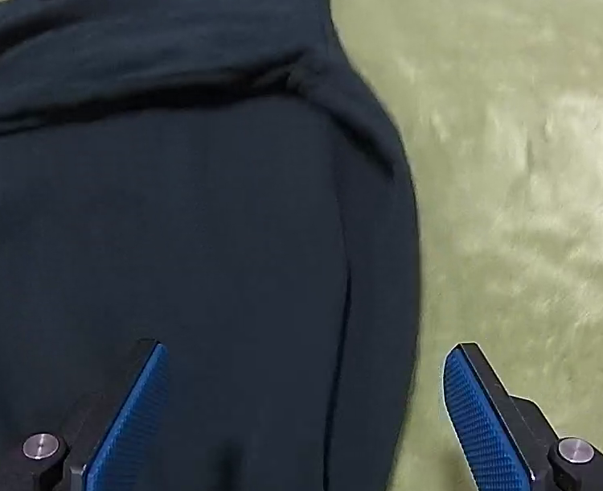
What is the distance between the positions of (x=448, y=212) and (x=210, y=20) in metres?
0.239

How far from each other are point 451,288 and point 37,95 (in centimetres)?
28.8

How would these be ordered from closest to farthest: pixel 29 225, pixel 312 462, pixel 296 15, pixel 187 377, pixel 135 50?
pixel 312 462
pixel 187 377
pixel 29 225
pixel 135 50
pixel 296 15

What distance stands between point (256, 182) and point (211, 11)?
21.2cm

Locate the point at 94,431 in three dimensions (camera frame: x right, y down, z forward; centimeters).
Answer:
(-3.7, 3.4, 7.9)

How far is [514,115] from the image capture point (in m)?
0.265

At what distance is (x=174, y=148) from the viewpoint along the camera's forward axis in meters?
0.259

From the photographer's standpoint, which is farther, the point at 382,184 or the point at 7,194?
the point at 7,194

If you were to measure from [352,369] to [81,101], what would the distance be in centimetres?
24.1

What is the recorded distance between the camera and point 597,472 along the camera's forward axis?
0.067m

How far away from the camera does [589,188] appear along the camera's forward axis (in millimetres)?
224

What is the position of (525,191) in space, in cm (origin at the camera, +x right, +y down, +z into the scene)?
(11.0, -2.6, 22.7)

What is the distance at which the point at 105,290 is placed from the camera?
0.658 ft

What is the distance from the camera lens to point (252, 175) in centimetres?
23.6

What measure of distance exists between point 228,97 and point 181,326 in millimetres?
155

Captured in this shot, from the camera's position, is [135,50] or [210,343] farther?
[135,50]

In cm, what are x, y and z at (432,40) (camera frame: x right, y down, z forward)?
(9.4, -14.6, 32.6)

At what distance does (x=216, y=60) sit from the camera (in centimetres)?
28.6

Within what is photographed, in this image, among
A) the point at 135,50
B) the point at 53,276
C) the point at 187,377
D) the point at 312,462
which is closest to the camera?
the point at 312,462

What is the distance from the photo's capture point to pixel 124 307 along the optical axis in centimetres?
19.4

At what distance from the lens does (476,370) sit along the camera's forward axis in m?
0.101

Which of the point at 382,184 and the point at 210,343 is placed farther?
the point at 382,184
